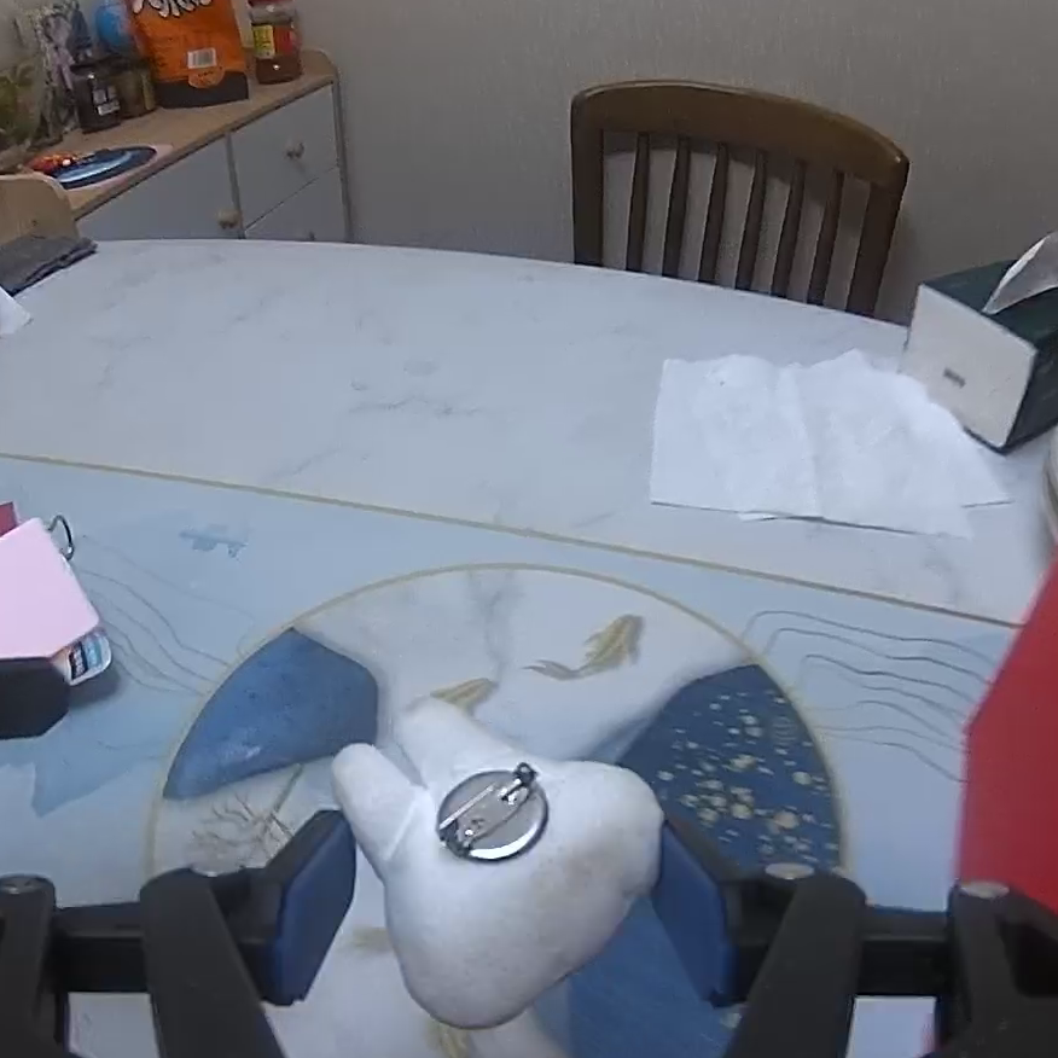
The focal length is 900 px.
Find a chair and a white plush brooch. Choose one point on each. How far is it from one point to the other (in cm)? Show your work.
Chair: at (738, 122), depth ≈ 101.0 cm
White plush brooch: at (513, 870), depth ≈ 13.0 cm
Gap across the image ≈ 74.4 cm
Depth gap = 101.0 − 13.0 = 88.0 cm
Total distance = √(gap across the image² + depth gap²) = √(74.4² + 88.0²) = 115.2 cm
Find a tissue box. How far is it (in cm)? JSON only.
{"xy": [1010, 353], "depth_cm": 42.6}
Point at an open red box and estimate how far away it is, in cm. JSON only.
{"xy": [1027, 749], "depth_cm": 24.6}
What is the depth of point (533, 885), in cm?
12.9
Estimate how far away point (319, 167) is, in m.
1.16
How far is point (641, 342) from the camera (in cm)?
54.1
